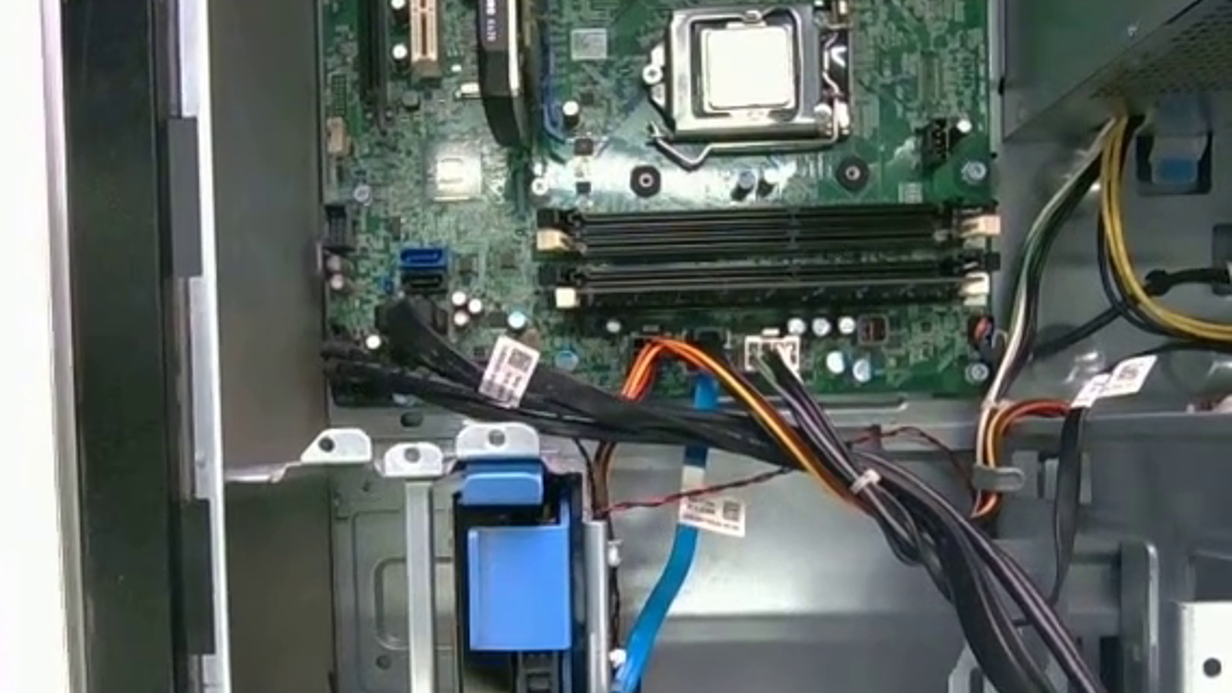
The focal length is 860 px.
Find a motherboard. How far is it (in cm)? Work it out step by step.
Position in the image: (605, 139)
Endpoints: (328, 164), (990, 164)
Span in the image = 990 - 328 = 662 px
Real span ≈ 24.3 cm
Depth = focal length * real span / span in the image = 860 * 24.3 / 662 = 31.6 cm
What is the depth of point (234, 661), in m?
0.230
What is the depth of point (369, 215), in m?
0.322
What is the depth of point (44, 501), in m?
0.353
